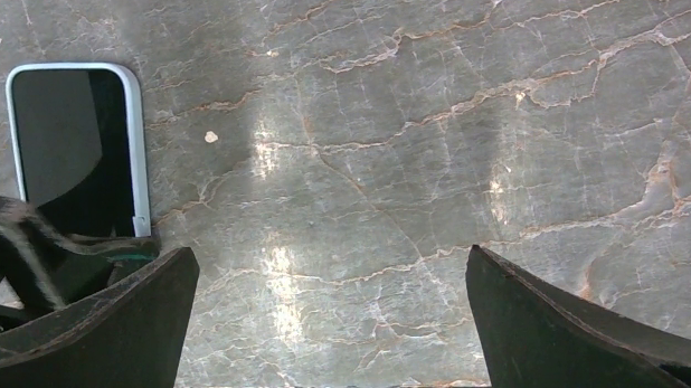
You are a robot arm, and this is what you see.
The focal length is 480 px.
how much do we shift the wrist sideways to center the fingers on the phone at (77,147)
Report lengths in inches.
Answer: 5.6 inches to the left
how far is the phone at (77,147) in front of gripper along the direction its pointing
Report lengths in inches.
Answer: 4.5 inches
